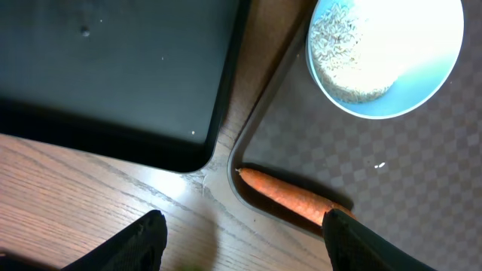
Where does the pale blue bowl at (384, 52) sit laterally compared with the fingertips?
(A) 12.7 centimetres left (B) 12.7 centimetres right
B
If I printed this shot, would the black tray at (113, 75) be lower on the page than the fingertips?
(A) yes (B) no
B
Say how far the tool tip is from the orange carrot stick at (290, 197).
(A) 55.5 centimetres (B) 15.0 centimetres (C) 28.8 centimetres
B
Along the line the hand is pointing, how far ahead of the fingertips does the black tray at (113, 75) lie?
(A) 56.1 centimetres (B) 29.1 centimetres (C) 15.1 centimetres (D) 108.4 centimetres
C
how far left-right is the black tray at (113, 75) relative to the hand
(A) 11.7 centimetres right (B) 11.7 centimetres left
B
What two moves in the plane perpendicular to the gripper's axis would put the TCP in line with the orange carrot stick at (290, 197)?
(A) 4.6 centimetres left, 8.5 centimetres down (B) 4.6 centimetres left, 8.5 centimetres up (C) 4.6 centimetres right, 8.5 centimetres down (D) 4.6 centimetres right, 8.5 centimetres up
C
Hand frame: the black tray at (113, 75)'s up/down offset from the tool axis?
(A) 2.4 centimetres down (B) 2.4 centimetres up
B
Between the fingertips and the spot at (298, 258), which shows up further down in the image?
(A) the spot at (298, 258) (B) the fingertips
A
